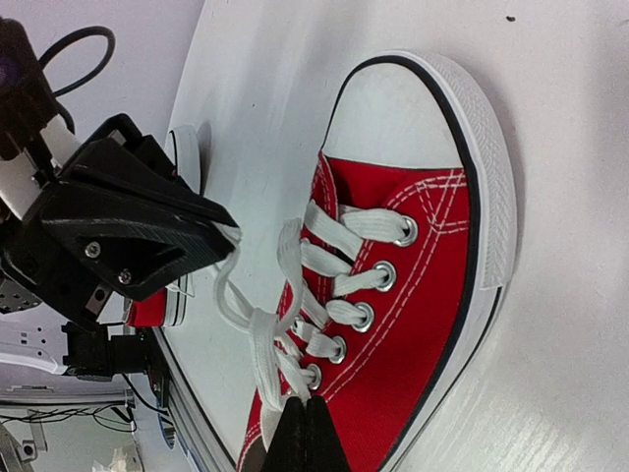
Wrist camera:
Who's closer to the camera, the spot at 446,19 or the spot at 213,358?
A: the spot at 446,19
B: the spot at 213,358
A
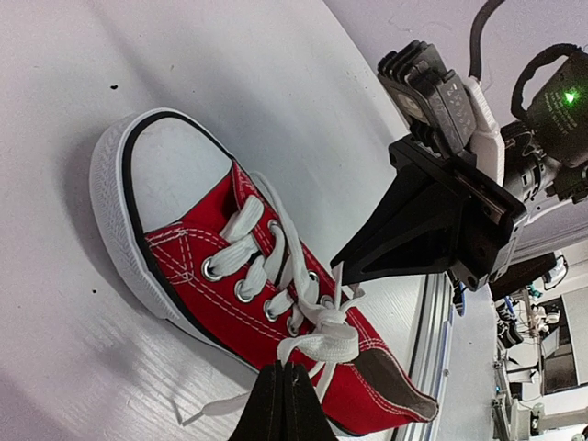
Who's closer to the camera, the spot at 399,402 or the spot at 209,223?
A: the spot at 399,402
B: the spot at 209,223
B
